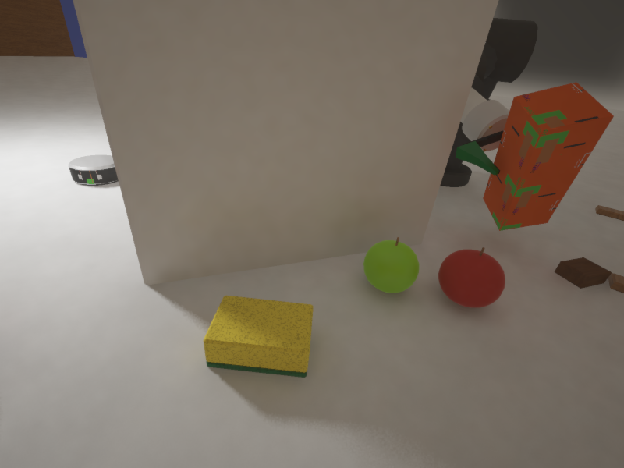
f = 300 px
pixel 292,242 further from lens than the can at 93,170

no

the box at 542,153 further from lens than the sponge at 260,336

yes

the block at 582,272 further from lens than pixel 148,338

yes

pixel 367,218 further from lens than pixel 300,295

yes

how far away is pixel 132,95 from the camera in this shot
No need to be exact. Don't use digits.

twenty-four centimetres

